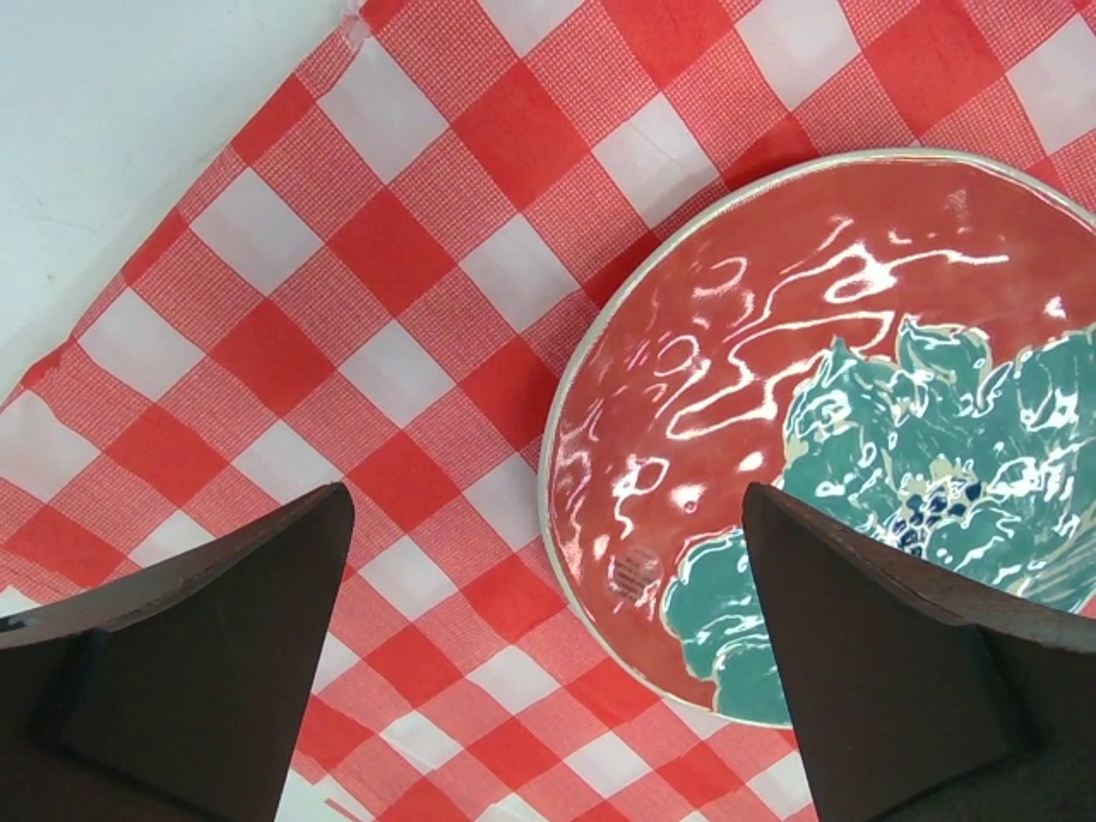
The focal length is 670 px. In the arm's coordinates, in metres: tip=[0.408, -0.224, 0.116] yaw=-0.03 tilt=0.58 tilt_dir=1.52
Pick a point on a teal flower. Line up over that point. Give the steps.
Teal flower: pixel (953, 458)
Going straight down, the gripper lands at: (546, 389)
Gap right in the image: about 0.150 m
Gap up in the image: about -0.027 m
Image right, in the arm's axes = (cos(yaw), sin(yaw)) = (cos(-0.03), sin(-0.03)) = (1.000, -0.030)
Image up, in the arm's axes = (-sin(yaw), cos(yaw)) = (0.030, 1.000)
Move = gap right * image right + gap up * image up = 0.150 * (1.000, -0.030) + (-0.027) * (0.030, 1.000) = (0.149, -0.032) m
Target = tip + move = (0.408, -0.224) + (0.149, -0.032) = (0.557, -0.256) m
Length of the move = sqrt(0.149^2 + (-0.032)^2) = 0.152 m
Lined up before the move (within 0.02 m)? 0.152 >= 0.02, so no
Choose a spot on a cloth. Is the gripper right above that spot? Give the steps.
Cloth: pixel (360, 307)
Going straight down, the gripper lands at: (546, 389)
Gap right in the image: about -0.063 m
Gap up in the image: about 0.030 m
Image right, in the arm's axes = (cos(yaw), sin(yaw)) = (cos(-0.03), sin(-0.03)) = (1.000, -0.030)
Image up, in the arm's axes = (-sin(yaw), cos(yaw)) = (0.030, 1.000)
Move = gap right * image right + gap up * image up = -0.063 * (1.000, -0.030) + 0.030 * (0.030, 1.000) = (-0.062, 0.032) m
Target = tip + move = (0.408, -0.224) + (-0.062, 0.032) = (0.346, -0.192) m
Length of the move = sqrt((-0.062)^2 + 0.032^2) = 0.070 m
Lined up (within 0.02 m)? 0.070 >= 0.02, so no
